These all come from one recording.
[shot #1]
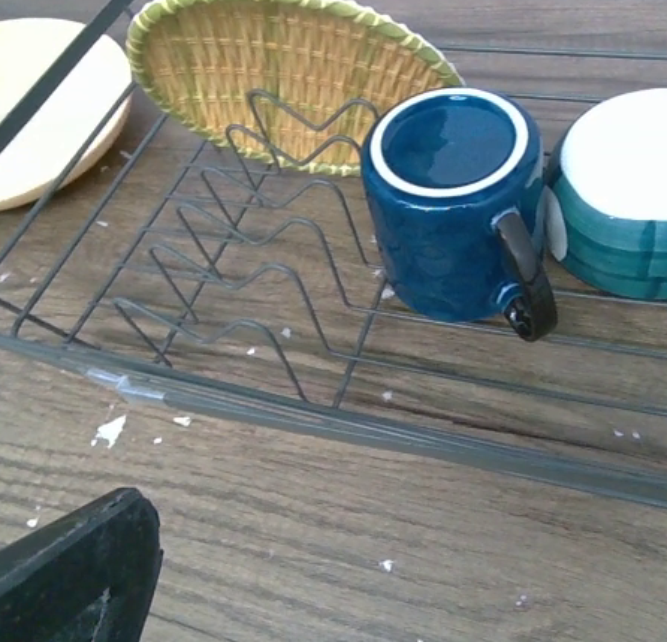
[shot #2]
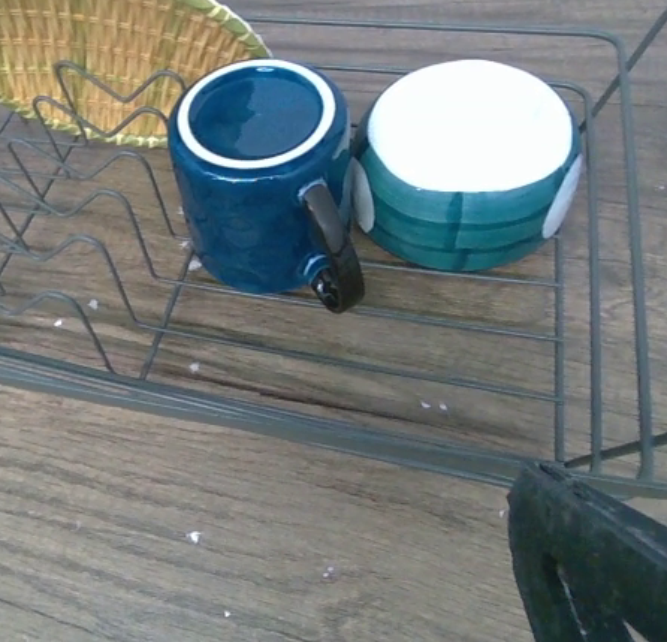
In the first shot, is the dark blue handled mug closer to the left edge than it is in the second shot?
No
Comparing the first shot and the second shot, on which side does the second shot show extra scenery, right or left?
Right
